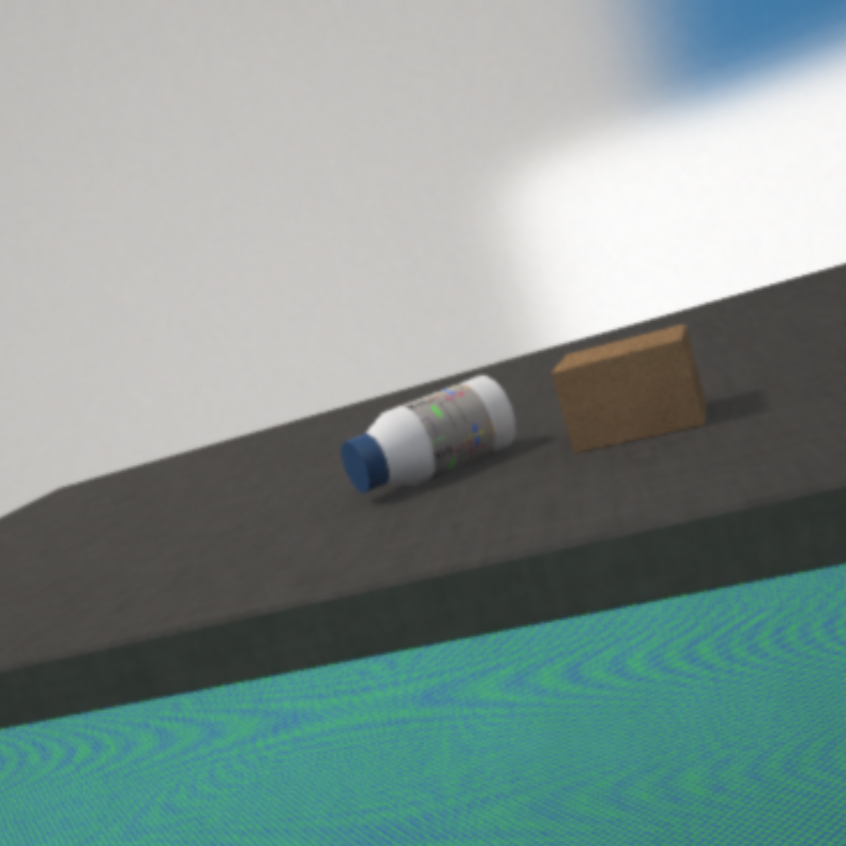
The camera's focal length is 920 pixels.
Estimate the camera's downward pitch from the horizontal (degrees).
9 degrees
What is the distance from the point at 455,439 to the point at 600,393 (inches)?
3 inches
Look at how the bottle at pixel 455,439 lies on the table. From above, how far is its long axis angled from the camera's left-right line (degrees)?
29 degrees
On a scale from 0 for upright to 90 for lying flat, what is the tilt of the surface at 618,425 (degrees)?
0 degrees
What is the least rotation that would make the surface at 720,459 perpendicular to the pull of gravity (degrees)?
0 degrees
